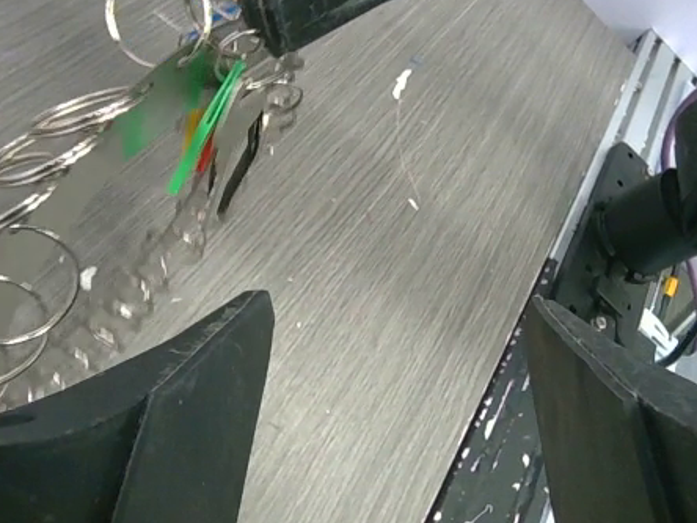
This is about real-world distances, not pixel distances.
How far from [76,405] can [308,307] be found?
0.756 feet

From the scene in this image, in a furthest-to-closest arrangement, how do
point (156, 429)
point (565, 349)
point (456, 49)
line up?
point (456, 49), point (565, 349), point (156, 429)

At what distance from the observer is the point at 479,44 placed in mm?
463

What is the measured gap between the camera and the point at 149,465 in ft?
0.272

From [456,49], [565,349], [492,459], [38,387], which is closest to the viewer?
[565,349]

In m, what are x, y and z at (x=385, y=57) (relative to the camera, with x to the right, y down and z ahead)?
(0.025, -0.137, 0.408)

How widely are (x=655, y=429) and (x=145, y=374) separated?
72 millimetres

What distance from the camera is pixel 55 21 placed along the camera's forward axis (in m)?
0.307

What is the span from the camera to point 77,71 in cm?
30.3

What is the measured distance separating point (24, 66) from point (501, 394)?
29.4 cm

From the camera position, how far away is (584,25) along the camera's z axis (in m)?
0.556

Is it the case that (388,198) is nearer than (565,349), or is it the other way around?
(565,349)

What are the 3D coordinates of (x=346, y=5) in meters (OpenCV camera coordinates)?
(0.000, -0.054, 0.127)

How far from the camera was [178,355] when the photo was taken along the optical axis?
104 millimetres

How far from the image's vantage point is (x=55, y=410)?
8.1cm

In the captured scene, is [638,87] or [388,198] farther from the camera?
[638,87]

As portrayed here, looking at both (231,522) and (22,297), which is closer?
(231,522)

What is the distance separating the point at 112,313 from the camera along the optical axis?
0.884ft

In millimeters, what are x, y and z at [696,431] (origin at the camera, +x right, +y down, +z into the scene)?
(38, 19, 65)

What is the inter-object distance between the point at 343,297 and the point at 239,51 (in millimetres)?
208

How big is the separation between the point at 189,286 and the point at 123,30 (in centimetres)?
14.2

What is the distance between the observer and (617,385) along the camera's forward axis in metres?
0.087

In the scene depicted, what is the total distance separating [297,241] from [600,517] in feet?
0.809
